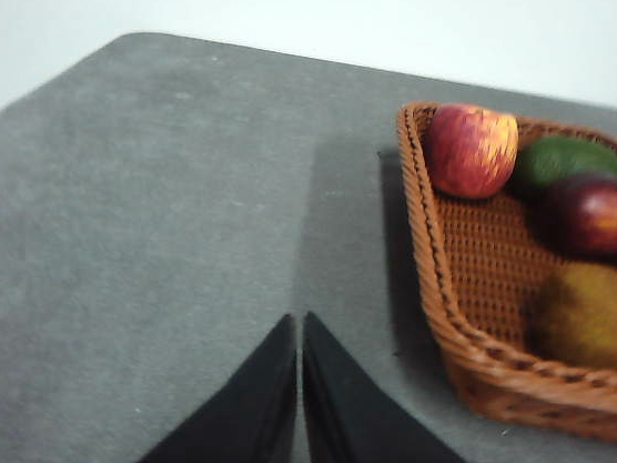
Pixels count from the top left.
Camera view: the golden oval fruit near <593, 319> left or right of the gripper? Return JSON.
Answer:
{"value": "right"}
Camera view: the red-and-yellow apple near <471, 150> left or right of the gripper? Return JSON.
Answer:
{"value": "right"}
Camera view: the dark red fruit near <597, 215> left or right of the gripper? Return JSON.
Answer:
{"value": "right"}
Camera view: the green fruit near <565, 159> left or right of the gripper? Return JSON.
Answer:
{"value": "right"}
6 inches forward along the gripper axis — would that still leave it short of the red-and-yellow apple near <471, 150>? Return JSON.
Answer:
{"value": true}
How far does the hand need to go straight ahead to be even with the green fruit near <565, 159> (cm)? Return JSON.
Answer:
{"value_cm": 26.4}
